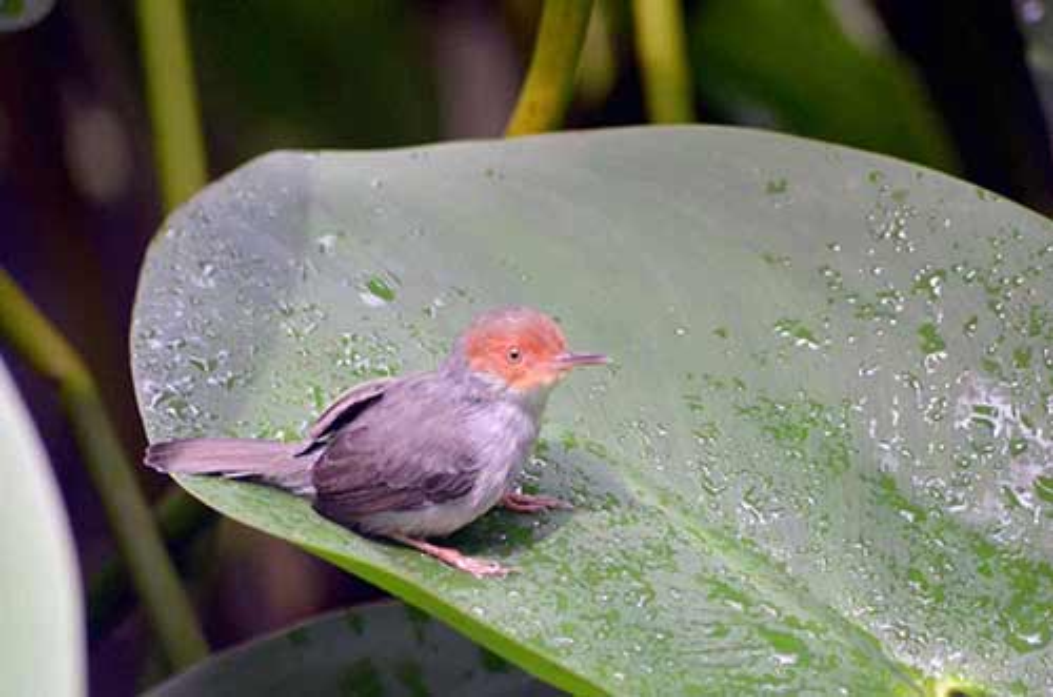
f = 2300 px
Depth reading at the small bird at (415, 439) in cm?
54.2

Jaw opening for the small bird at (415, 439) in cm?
4.5

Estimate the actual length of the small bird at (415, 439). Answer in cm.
11.0

